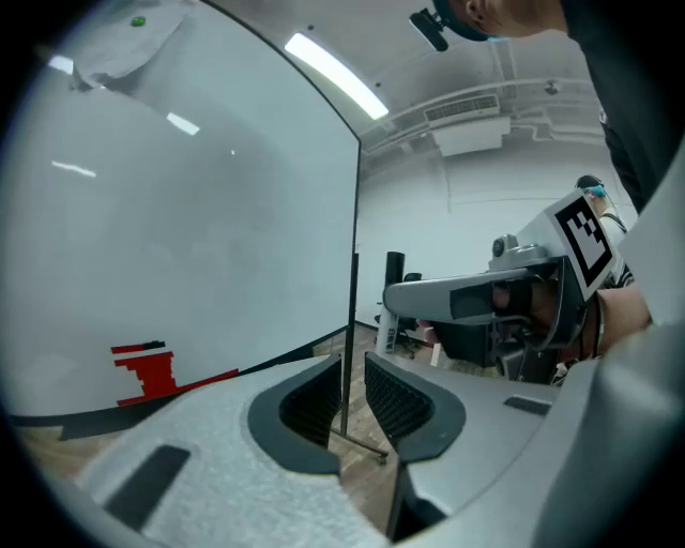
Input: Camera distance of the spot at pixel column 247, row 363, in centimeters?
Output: 30.0 cm
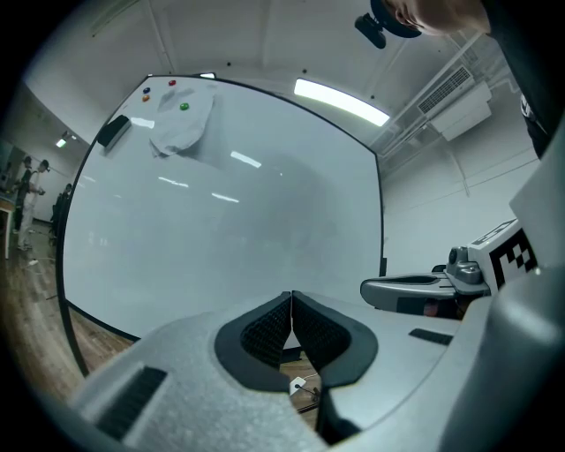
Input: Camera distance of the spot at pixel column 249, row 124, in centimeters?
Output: 35.5 cm
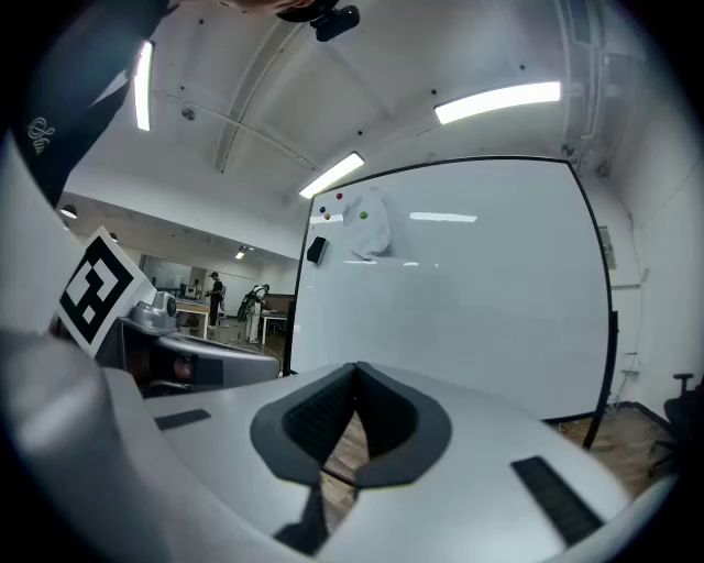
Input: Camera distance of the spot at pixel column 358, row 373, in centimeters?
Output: 9.9 cm
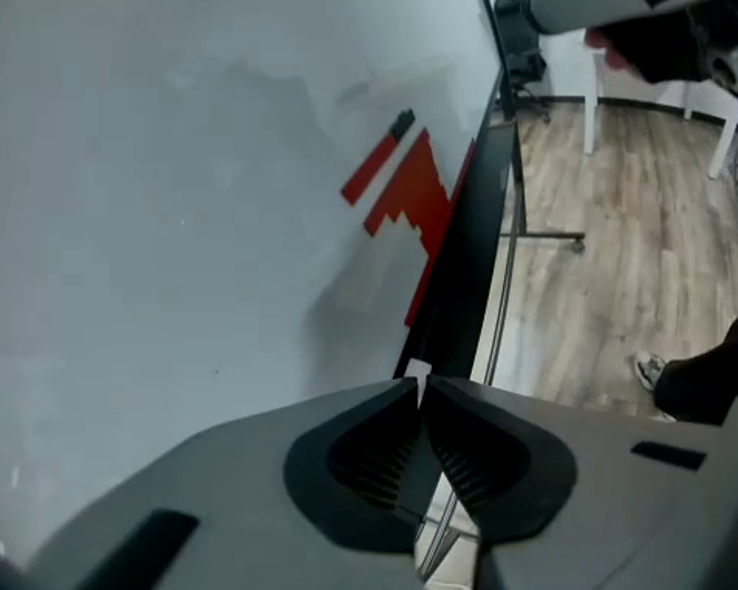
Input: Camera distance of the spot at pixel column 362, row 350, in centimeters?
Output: 13.3 cm
